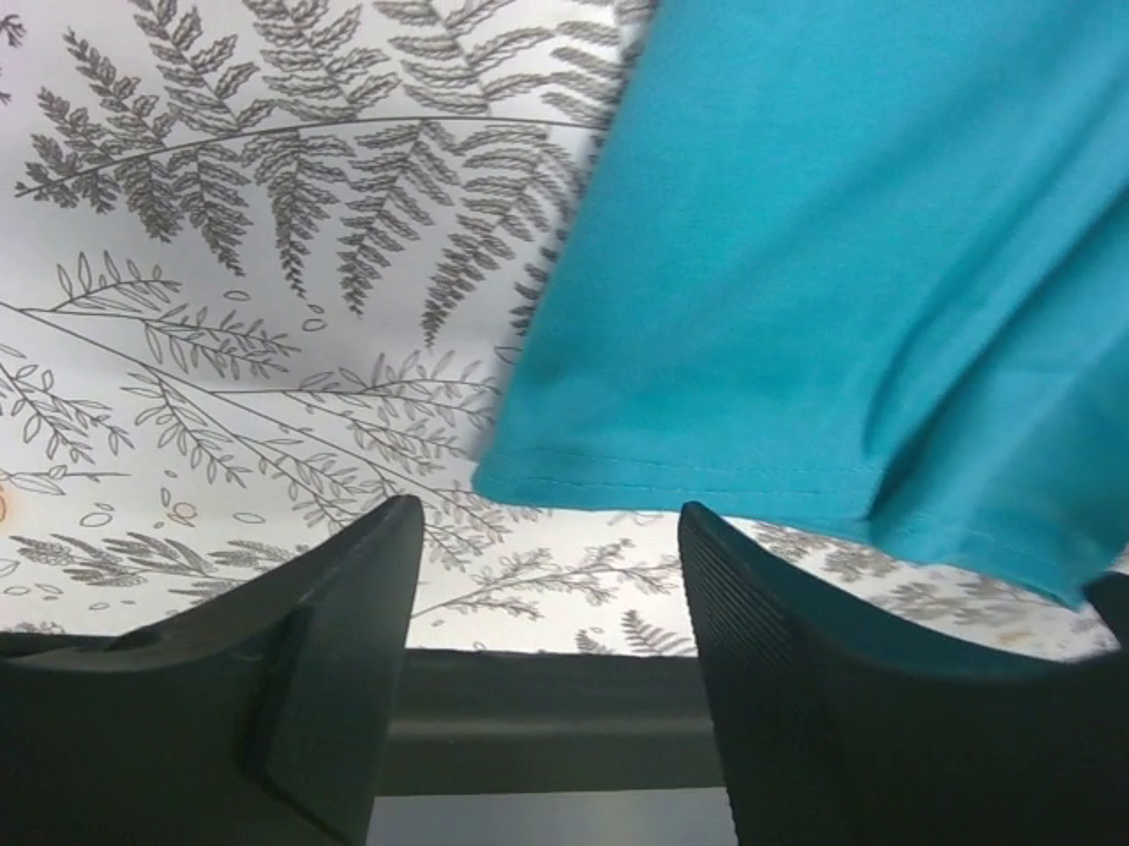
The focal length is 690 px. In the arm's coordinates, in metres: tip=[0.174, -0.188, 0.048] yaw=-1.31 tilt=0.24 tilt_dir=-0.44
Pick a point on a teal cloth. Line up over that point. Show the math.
Teal cloth: pixel (833, 312)
Spot straight below the gripper: (527, 426)
Gap right in the picture: about 0.074 m
Gap up in the picture: about 0.026 m
Picture right, in the arm's axes = (cos(yaw), sin(yaw)) = (cos(-1.31), sin(-1.31)) = (0.258, -0.966)
Picture up, in the arm's axes = (-sin(yaw), cos(yaw)) = (0.966, 0.258)
Move = gap right * picture right + gap up * picture up = 0.074 * (0.258, -0.966) + 0.026 * (0.966, 0.258) = (0.044, -0.065) m
New position = tip + move = (0.174, -0.188) + (0.044, -0.065) = (0.218, -0.253) m
Distance to move = sqrt(0.044^2 + (-0.065)^2) = 0.078 m
Lined up before the move (within 0.02 m)? 0.078 >= 0.02, so no
